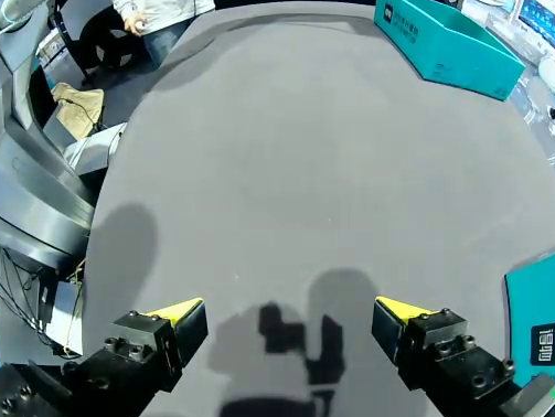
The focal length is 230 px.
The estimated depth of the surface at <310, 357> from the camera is 19.7 centimetres.
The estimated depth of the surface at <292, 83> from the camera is 37.5 centimetres.
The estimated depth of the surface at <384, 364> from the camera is 18.3 centimetres.
